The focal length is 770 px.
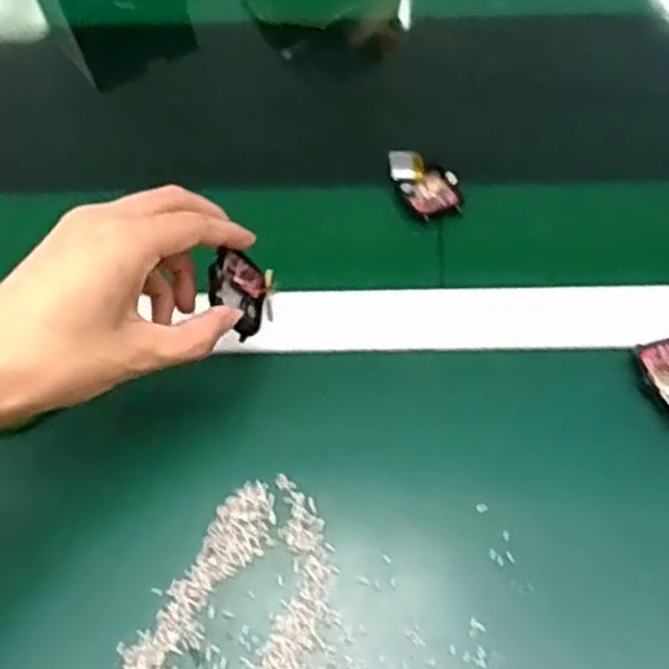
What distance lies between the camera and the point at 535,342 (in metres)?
0.42

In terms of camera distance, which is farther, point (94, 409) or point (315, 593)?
point (94, 409)

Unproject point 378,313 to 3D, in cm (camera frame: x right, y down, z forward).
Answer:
(2.5, -1.2, 43.9)

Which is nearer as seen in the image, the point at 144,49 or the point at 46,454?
the point at 46,454

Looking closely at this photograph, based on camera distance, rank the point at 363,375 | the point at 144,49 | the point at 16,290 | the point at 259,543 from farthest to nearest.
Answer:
the point at 144,49 > the point at 363,375 > the point at 259,543 > the point at 16,290

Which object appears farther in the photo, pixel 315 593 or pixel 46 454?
pixel 46 454

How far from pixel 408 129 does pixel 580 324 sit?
30.58 inches

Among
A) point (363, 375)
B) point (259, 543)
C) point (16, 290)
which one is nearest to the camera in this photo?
point (16, 290)

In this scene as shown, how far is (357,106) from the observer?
1127 millimetres

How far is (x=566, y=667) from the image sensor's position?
1.077ft

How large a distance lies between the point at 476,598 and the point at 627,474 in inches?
3.81

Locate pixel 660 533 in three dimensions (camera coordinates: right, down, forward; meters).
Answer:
(0.150, 0.091, 0.353)

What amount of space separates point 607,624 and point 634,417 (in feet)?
0.34

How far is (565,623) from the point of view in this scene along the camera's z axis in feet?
1.10

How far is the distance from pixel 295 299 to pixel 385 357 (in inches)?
2.39

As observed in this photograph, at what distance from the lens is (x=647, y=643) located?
1.078 feet

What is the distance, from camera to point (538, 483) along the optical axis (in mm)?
374

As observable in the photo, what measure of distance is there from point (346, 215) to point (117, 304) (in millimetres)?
197

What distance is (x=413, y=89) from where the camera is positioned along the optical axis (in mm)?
1131

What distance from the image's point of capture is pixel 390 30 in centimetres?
109.2

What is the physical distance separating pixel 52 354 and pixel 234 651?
0.15 m

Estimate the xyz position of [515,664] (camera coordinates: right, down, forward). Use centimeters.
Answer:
(7.6, 13.8, 32.9)

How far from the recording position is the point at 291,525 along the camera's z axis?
37.0cm
